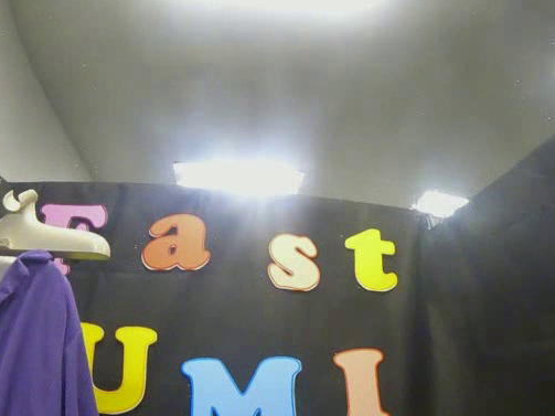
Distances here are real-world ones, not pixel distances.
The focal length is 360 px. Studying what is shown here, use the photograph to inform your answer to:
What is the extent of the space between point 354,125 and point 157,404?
9.224 ft

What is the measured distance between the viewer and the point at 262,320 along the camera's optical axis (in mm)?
1030

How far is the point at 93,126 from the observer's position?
9.854 ft

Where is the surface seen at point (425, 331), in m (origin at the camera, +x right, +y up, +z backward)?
(0.456, -0.411, -0.975)

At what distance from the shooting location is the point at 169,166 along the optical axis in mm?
3660

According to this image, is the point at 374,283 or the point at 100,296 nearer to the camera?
the point at 100,296

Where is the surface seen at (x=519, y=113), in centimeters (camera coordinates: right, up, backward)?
(197.3, 108.3, -249.2)

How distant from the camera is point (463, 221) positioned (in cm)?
102.1

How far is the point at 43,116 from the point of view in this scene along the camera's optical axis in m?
2.494

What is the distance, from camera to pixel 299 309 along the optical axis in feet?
3.490

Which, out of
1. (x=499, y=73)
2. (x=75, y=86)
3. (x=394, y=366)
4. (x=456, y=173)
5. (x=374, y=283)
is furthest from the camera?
(x=456, y=173)

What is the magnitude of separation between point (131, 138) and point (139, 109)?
46.1cm

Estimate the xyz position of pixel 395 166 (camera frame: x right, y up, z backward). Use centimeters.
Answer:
(114.1, 51.8, -344.6)

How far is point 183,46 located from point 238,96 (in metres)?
0.688

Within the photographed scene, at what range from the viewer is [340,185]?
383.7 cm

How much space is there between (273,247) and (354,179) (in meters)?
2.667

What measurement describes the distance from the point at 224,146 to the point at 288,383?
283.4 cm

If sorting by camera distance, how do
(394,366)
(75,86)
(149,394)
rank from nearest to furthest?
(149,394)
(394,366)
(75,86)

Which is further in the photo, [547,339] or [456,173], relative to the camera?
[456,173]

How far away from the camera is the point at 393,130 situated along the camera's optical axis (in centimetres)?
300.5

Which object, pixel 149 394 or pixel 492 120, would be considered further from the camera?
pixel 492 120

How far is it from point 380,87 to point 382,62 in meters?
0.281

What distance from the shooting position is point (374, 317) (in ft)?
3.462
